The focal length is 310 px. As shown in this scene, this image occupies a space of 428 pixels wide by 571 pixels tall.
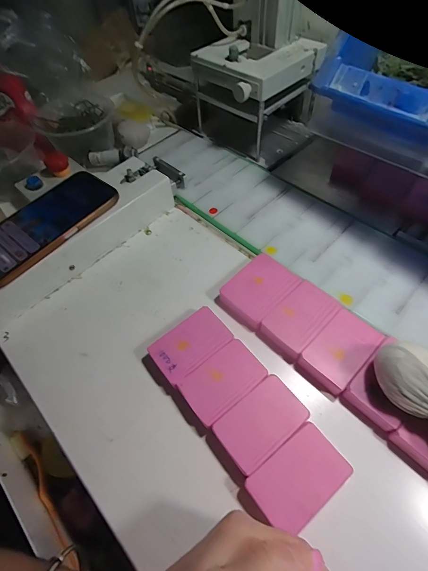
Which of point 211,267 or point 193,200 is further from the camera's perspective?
point 193,200

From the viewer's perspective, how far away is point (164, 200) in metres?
0.39

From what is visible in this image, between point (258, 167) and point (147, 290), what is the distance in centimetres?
23.7

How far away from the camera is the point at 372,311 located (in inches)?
11.72

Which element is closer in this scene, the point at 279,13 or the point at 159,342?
the point at 159,342

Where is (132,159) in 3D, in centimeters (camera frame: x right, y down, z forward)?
(-10.6, -16.5, 40.2)

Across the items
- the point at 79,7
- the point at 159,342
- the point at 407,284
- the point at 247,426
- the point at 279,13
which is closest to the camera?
the point at 247,426

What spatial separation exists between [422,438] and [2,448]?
39.5cm

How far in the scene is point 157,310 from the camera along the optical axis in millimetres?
324

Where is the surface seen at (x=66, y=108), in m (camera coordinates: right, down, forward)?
(-0.228, -0.275, 0.475)

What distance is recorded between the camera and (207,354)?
273 millimetres

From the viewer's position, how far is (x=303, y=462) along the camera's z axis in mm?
223

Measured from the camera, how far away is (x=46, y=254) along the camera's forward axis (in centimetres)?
31.2

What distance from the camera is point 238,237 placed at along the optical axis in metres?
0.37

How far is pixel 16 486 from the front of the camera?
0.30 metres

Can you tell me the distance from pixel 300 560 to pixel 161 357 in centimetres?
16.6

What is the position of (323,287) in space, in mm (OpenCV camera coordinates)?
(112, 2, 315)

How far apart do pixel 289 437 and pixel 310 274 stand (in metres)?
0.16

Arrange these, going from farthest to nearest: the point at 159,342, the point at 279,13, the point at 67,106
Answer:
the point at 67,106
the point at 279,13
the point at 159,342

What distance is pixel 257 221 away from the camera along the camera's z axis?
37.4 cm

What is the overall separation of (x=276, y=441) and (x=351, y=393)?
7.3cm

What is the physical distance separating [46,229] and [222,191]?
21.7cm

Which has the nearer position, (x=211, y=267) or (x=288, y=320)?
(x=288, y=320)
